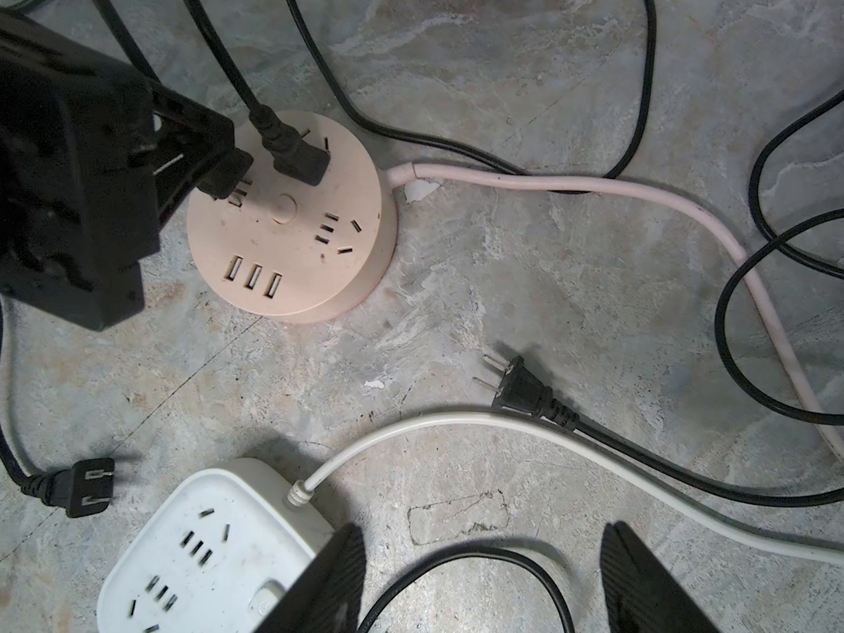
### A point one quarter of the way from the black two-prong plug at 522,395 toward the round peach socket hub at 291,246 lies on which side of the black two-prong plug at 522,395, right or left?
Left.

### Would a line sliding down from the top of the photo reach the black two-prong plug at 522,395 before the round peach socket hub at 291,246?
No.

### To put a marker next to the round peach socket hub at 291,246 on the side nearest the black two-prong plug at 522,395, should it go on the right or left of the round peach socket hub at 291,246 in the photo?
Right.

